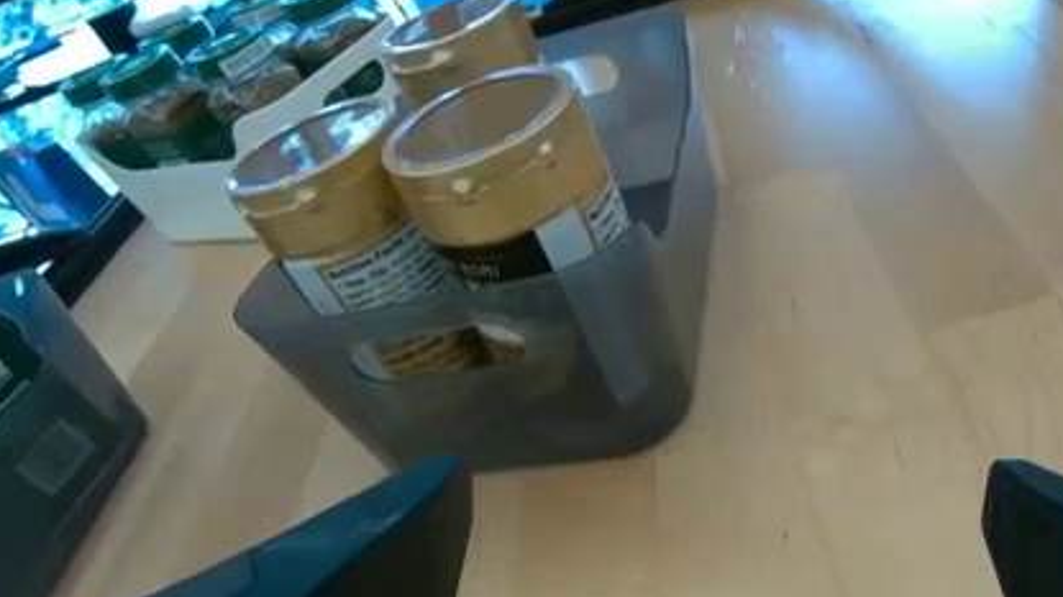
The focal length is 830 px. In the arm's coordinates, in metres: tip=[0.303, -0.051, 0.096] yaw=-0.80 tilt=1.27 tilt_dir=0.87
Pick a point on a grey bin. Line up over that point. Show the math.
Grey bin: at (595, 406)
Where the gripper would land: below the image
Error right in the image ≈ -0.056 m
Error up in the image ≈ 0.121 m
Image right, in the arm's axes = (cos(yaw), sin(yaw)) = (cos(-0.80), sin(-0.80)) = (0.697, -0.717)
Image up, in the arm's axes = (-sin(yaw), cos(yaw)) = (0.717, 0.697)
Move = error right × image right + error up × image up = -0.056 × (0.697, -0.717) + 0.121 × (0.717, 0.697) = (0.048, 0.124) m
Goal = tip + move = (0.303, -0.051) + (0.048, 0.124) = (0.351, 0.073) m
Distance to move = √(0.048² + 0.124²) = 0.133 m
Lined up already (within 0.02 m)? 0.133 ≥ 0.02, so no
